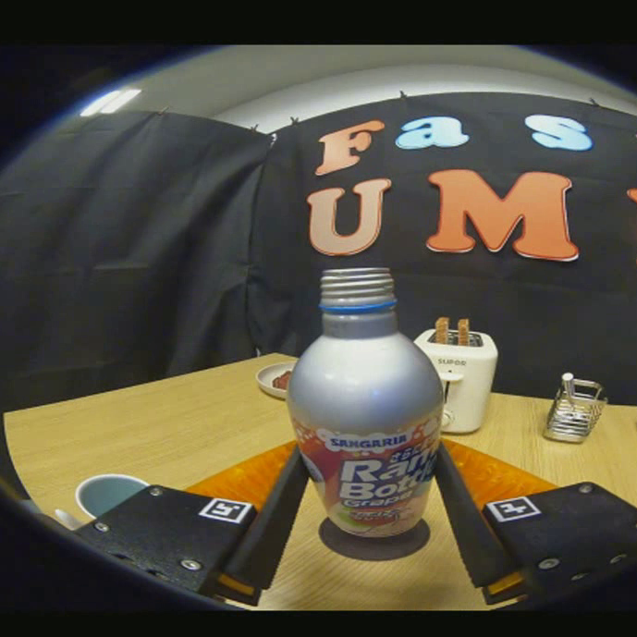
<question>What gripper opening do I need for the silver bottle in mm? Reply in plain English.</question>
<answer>61 millimeters, roughly.</answer>
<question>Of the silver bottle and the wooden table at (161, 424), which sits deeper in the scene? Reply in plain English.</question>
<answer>The wooden table, it's more distant.</answer>
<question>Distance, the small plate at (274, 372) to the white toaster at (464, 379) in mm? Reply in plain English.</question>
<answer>Somewhere around 467 millimeters.</answer>
